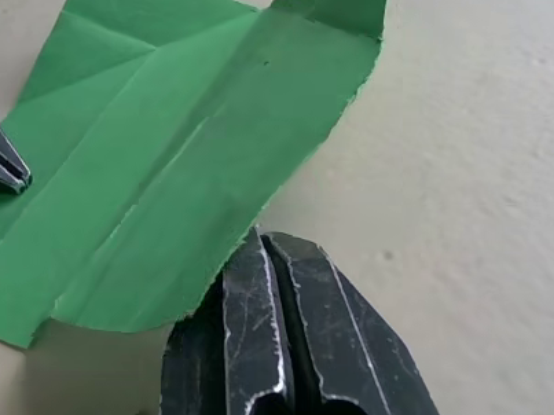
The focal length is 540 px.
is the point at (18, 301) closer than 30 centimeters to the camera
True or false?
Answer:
true
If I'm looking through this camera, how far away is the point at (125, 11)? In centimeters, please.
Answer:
19.6 centimeters
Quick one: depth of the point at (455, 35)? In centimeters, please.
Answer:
16.4 centimeters
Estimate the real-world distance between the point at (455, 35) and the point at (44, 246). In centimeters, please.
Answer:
13.4 centimeters
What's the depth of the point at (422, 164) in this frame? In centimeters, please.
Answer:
13.5 centimeters
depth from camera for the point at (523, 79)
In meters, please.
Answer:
0.147 meters
